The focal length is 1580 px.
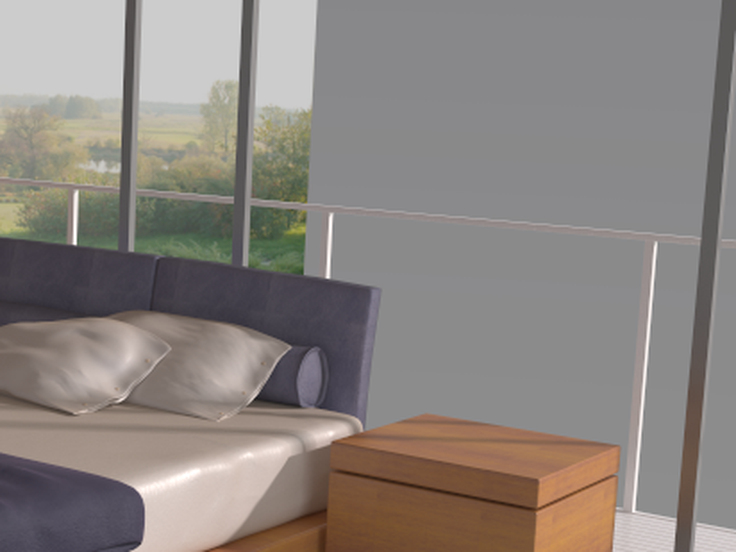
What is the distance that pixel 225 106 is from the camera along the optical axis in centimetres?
2544

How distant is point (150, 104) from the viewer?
82.1ft

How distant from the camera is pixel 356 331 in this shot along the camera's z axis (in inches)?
193

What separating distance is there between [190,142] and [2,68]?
3.19 metres

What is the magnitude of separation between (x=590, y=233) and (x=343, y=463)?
178 centimetres

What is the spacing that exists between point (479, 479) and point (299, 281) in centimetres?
111

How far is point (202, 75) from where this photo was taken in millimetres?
25241

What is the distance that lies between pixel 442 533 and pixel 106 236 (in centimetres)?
2124

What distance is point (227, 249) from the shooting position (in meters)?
25.7

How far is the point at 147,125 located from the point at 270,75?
2181mm

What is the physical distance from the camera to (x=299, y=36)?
25.7 m

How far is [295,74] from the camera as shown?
25.8 meters

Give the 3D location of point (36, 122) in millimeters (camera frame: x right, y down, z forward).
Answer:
(-5155, -2397, 24409)

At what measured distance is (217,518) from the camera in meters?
4.13

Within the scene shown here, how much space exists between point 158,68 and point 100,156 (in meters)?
1.65

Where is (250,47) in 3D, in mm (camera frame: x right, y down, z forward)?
(-415, -806, 5607)

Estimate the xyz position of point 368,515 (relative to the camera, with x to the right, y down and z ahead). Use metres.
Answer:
(0.00, 0.66, 4.37)

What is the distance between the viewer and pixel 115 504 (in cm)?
369
